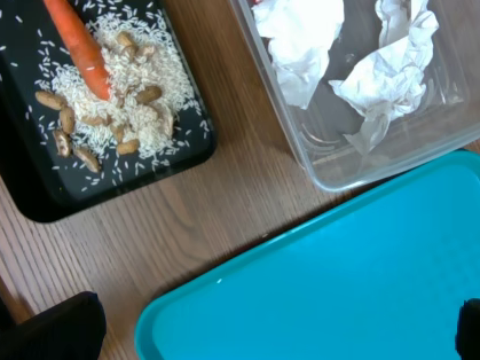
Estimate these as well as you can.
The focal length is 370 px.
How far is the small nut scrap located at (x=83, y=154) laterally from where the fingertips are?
18.9 centimetres to the left

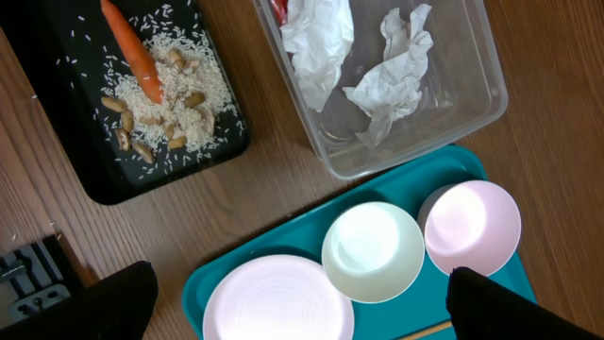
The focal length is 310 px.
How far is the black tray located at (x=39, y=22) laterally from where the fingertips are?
28.5 centimetres to the left

